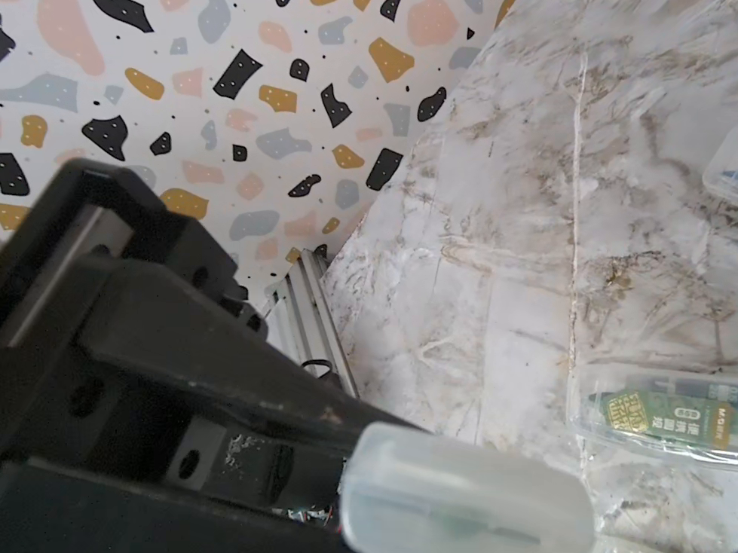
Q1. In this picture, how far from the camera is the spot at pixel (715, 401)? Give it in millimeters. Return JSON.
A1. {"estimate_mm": 224}

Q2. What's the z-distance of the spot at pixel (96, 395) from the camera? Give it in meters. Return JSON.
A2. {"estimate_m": 0.122}

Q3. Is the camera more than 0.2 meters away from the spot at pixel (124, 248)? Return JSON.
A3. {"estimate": false}

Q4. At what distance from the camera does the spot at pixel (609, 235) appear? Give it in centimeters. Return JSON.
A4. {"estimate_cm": 33.2}

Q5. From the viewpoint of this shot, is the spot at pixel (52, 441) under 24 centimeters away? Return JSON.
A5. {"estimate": true}

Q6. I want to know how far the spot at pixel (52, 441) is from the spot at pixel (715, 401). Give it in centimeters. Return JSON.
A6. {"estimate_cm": 26.0}

